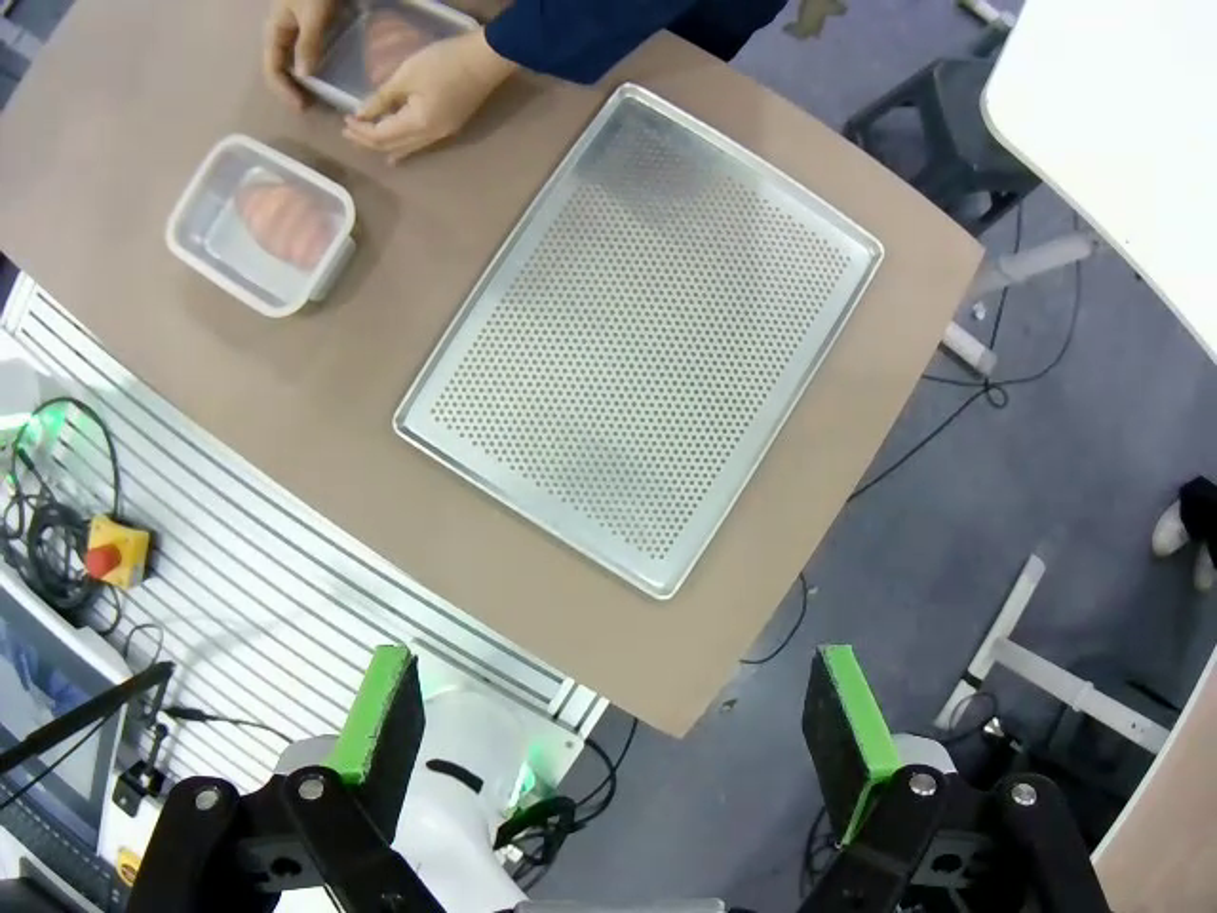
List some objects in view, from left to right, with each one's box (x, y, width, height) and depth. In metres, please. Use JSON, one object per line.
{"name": "computer monitor", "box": [0, 569, 126, 279], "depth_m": 0.706}
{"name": "perforated metal tray", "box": [394, 86, 488, 513], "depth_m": 0.625}
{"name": "black plastic stool", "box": [842, 32, 198, 204], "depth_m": 1.106}
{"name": "white shoe", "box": [1152, 500, 38, 57], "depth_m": 1.523}

